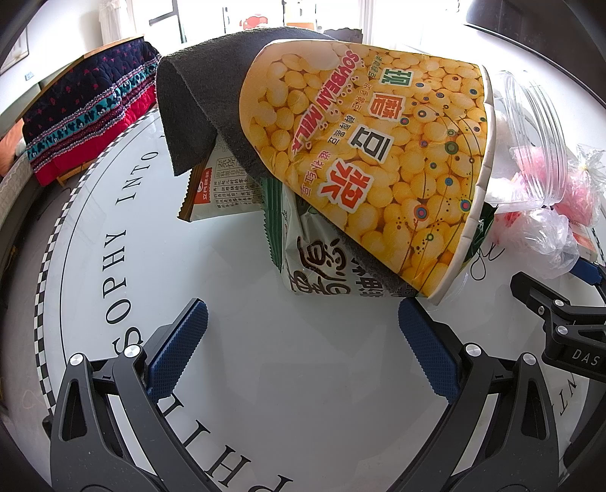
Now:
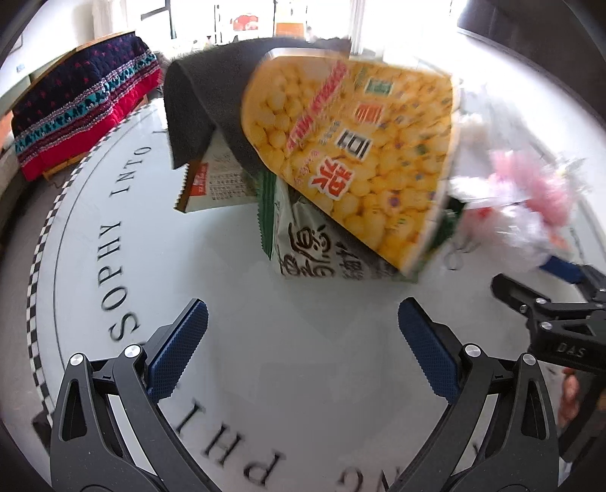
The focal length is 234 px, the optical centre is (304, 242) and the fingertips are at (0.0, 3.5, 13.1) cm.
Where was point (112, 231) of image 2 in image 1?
[117, 240]
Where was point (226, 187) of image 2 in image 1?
[231, 194]
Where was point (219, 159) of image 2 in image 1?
[223, 163]
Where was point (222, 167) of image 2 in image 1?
[226, 172]
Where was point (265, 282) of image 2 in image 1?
[273, 291]
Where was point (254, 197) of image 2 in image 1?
[261, 204]
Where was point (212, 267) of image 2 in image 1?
[217, 272]
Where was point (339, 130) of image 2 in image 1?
[353, 127]
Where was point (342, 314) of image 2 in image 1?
[355, 328]
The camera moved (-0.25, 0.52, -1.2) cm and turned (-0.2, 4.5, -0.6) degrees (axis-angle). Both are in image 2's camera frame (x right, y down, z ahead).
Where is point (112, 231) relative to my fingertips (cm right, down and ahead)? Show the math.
Same point in image 1: (117, 240)
Lens distortion: too large to triangulate
Depth by eye ≈ 13.3 cm
Right of the camera ≈ -14.7 cm
Down from the camera ≈ -0.9 cm
From the fingertips = (right, down, depth) - fingertips = (-14.7, -0.9, 13.3) - (0.0, 3.5, 13.1) = (-14.7, -4.4, 0.2) cm
Would closing now pinch that exact spot? no
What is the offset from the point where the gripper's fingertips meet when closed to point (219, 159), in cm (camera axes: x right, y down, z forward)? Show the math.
Same point in image 1: (223, 163)
Lens distortion: small
Corrected for the turn = (223, 163) rotated by (0.2, -4.5, 0.6) degrees = (203, 159)
Parallax in x = 203 - 219 = -16 px
Pixels from centre = 203 - 304 = -101 px
Depth = (focal length · move right - pixels from centre · move ahead) / parallax = (234 · (-0.25) - (-101) · (-1.2)) / (-16) = (-58.5 - 121.2) / (-16) = -179.7 / (-16) = 11.2 cm
Right of the camera ≈ -4.5 cm
Down from the camera ≈ -4.4 cm
From the fingertips = (right, down, depth) - fingertips = (-4.5, -4.4, 11.2) - (0.0, 3.5, 13.1) = (-4.5, -7.9, -1.9) cm
Would closing now pinch that exact spot? no
